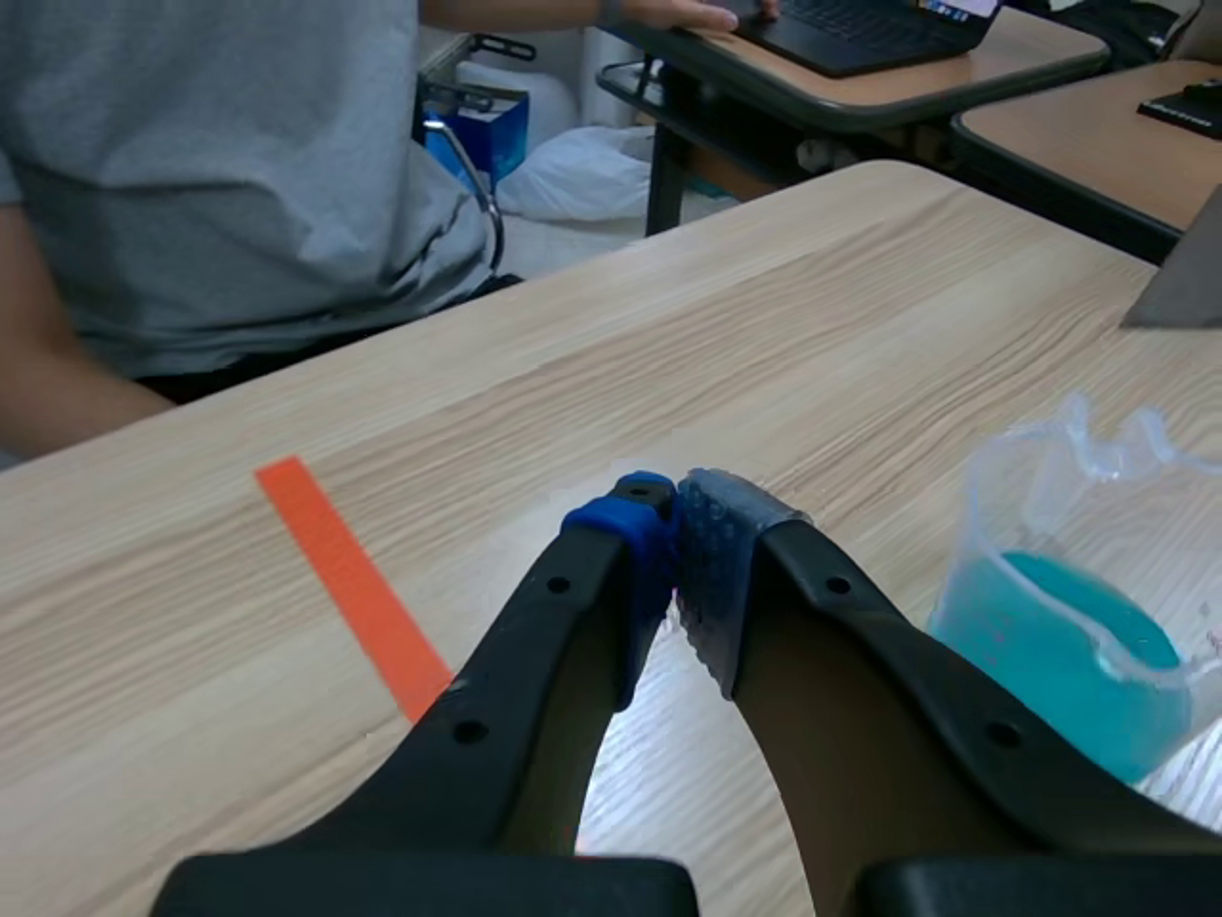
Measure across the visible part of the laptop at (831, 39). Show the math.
True size ≈ 26.2 cm
Opposite edges: (745, 39), (982, 39)
Size in pixels = 982 − 745 = 237 px
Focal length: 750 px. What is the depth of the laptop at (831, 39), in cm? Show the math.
Depth = focal length × true size / size in pixels = 750 × 26.2 / 237 = 82.9 cm
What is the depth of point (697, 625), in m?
0.111
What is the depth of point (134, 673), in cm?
25.6
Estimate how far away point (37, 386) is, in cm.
46.1
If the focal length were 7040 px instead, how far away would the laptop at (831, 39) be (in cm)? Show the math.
Depth = focal length × true size / size in pixels = 7040 × 26.2 / 237 = 778.3 cm
